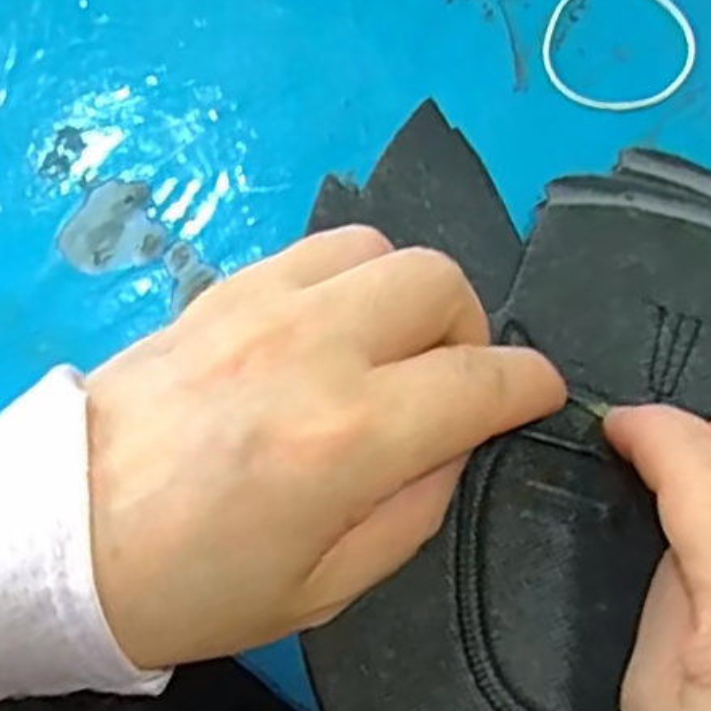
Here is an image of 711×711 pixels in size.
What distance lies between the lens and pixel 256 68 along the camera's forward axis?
360 millimetres

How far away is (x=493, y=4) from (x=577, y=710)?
10.19 inches

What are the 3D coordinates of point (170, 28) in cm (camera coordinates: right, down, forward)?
(-6.9, -12.2, 36.2)

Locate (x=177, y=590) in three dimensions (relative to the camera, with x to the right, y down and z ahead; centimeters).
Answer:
(-3.5, 4.6, 18.5)

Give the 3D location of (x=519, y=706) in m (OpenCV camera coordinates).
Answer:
(0.039, 0.083, 0.220)

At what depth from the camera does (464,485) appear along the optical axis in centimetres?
23.7

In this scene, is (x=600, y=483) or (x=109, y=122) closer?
(x=600, y=483)

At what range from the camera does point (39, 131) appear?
349 millimetres

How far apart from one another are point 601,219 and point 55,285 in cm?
18.6

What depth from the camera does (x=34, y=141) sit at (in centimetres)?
34.8

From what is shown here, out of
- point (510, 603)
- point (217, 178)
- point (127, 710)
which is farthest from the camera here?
point (127, 710)

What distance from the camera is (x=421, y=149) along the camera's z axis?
0.273 m

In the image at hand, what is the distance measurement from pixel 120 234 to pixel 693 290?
193 mm

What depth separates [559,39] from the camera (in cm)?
35.4

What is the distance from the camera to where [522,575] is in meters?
0.230

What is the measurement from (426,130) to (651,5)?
0.136 meters

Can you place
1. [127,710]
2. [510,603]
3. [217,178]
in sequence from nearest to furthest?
[510,603] → [217,178] → [127,710]

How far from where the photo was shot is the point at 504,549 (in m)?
0.231

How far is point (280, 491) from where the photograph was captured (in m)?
0.182

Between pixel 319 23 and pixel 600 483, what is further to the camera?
pixel 319 23

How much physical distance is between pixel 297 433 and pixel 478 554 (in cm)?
7.3

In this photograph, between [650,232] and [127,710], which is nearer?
[650,232]

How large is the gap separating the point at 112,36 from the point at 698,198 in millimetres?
224
